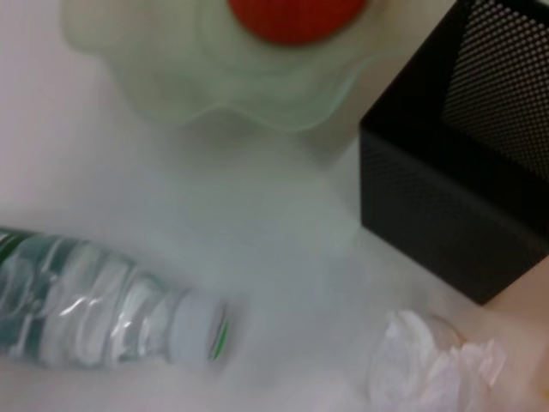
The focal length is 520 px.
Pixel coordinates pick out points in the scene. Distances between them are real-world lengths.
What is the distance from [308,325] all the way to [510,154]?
13.2 centimetres

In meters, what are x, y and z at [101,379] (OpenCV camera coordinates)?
(-0.090, 0.087, 0.263)

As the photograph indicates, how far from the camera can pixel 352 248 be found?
267mm

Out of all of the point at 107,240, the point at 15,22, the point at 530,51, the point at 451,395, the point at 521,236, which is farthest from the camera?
the point at 15,22

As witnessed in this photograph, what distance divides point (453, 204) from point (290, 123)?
0.140 meters

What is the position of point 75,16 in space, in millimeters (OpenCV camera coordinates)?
(-113, -105, 289)

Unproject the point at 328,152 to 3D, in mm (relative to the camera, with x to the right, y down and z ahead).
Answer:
(27, -30, 288)

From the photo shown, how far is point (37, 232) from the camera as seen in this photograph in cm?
29.7

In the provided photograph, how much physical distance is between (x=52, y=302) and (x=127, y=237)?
6.7cm

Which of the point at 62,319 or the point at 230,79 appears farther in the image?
the point at 230,79

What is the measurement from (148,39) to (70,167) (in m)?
0.090

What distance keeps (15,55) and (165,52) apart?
107mm

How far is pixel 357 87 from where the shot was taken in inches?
11.75

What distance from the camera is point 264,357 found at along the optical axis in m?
0.255

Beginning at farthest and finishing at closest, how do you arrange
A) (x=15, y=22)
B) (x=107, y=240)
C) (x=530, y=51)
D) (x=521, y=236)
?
(x=15, y=22) > (x=107, y=240) > (x=530, y=51) > (x=521, y=236)

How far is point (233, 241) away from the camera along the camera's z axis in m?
0.278

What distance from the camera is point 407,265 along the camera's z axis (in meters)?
0.260

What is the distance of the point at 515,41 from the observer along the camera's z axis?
19.7 centimetres

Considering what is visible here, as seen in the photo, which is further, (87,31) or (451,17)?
(87,31)

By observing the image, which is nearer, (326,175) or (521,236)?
(521,236)

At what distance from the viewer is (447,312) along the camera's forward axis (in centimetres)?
25.0

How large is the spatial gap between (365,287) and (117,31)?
0.663ft

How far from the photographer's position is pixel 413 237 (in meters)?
0.230
